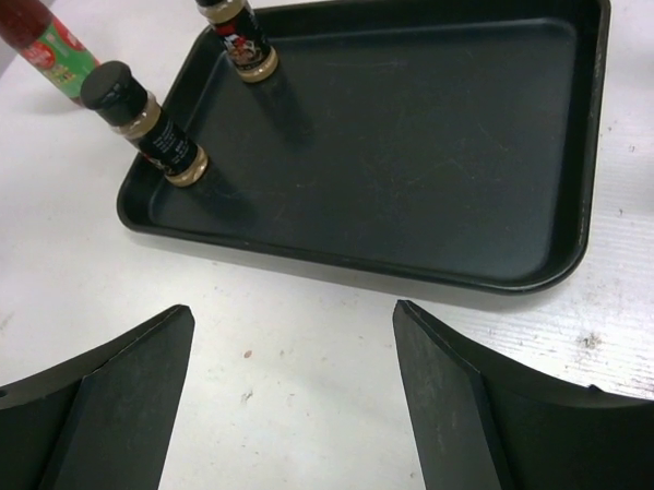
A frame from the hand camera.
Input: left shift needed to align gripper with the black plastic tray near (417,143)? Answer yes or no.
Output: No.
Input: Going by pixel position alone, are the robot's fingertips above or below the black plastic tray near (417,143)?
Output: The robot's fingertips appear below the black plastic tray near (417,143) in the 2D image.
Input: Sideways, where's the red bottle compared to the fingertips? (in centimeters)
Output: About 25.9cm left, I think.
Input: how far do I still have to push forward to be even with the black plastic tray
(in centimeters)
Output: Roughly 17.9cm ahead of the tips.
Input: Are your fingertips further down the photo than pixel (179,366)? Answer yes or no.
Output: No.
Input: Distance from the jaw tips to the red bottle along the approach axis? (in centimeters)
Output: Close to 34.2cm.
